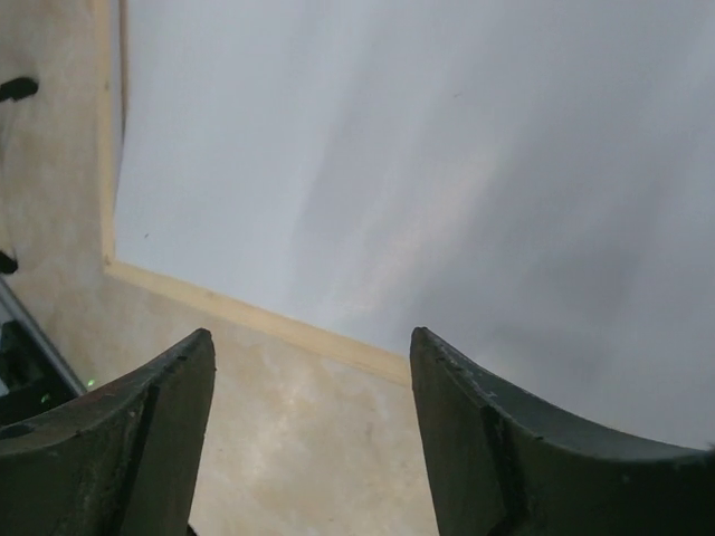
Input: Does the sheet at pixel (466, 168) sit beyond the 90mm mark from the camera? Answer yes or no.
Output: yes
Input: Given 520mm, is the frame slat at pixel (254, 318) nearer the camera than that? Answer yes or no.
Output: yes
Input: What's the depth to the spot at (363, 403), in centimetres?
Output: 22.4cm
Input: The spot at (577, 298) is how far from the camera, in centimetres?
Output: 16.7cm
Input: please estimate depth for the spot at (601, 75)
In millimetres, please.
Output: 152mm
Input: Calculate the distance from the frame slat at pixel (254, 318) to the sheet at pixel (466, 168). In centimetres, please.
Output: 13.7cm
